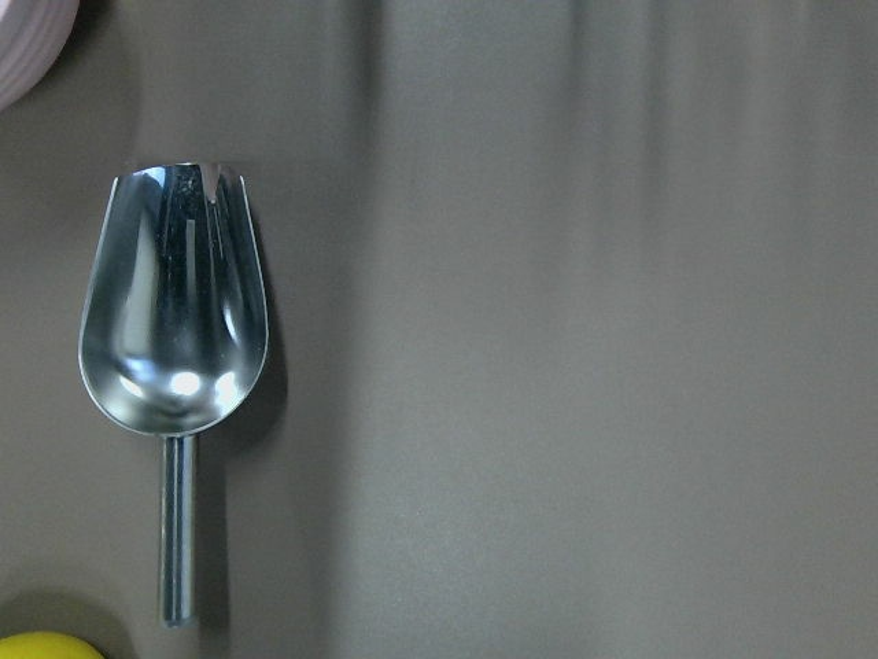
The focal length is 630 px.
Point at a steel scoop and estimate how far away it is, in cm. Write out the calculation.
Location: (174, 319)
Opposite edges: (81, 369), (237, 405)
Apparent size = sqrt((237 - 81)**2 + (405 - 369)**2) = 160 px
Real size ~ 8.2 cm
Distance = focal length * real size / apparent size = 630 * 8.2 / 160 = 32.3 cm
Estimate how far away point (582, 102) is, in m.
0.350
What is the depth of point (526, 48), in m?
0.348
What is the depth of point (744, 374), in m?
0.358
